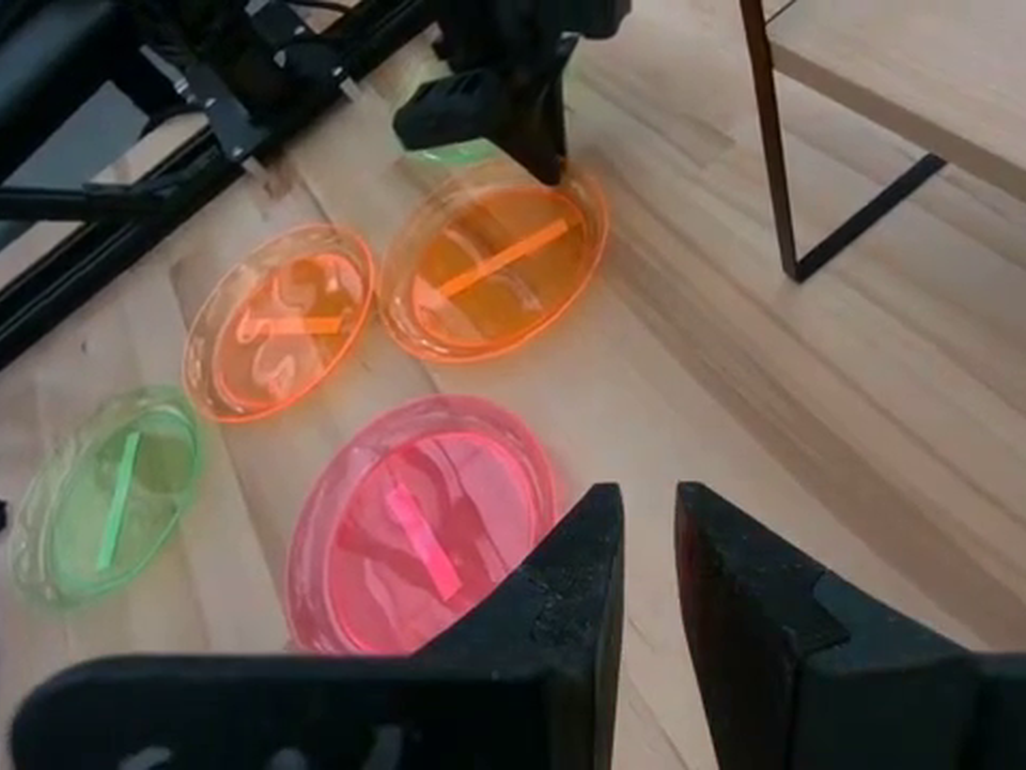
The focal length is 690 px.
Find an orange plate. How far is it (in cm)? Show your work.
Position in the image: (278, 324)
Endpoints: (197, 404), (360, 241)
Size in the image = √((360 - 197)² + (404 - 241)²) = 231 px
Physical size ≈ 16.0 cm
Distance = focal length · physical size / size in the image = 690 · 16.0 / 231 = 47.8 cm
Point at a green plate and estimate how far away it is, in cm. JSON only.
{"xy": [112, 490], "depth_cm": 46.8}
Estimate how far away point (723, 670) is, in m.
0.08
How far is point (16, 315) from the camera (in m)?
0.59
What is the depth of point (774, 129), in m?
0.27
